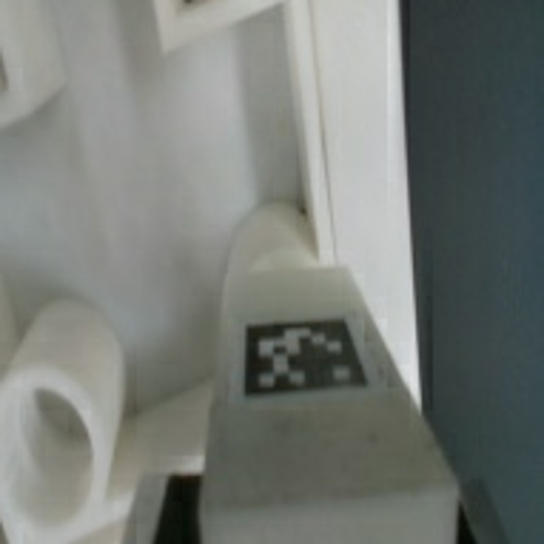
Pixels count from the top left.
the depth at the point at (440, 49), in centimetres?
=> 14.2cm, roughly.
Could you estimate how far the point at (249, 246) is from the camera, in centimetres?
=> 13.2cm.
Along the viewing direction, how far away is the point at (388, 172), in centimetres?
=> Maybe 11.7cm.
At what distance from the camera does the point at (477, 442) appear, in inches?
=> Around 6.9in.
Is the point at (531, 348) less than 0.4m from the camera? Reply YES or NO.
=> YES.
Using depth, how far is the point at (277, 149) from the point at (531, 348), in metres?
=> It comes to 0.106m.
